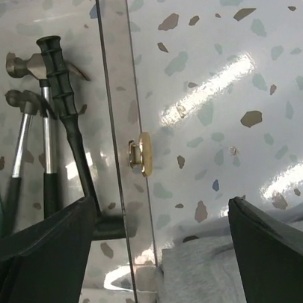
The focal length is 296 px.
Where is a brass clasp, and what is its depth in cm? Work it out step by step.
Pixel: (141, 154)
Opposite edges: (128, 154), (152, 154)
Apparent span = 152 − 128 = 24 px
Physical span ≈ 2.0 cm
Depth = focal length × physical span / apparent span = 296 × 2.0 / 24 = 24.7 cm
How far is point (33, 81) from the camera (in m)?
0.311
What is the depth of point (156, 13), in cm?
26.9
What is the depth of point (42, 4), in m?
0.292
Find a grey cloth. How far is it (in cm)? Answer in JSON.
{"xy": [199, 291], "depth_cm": 28.1}
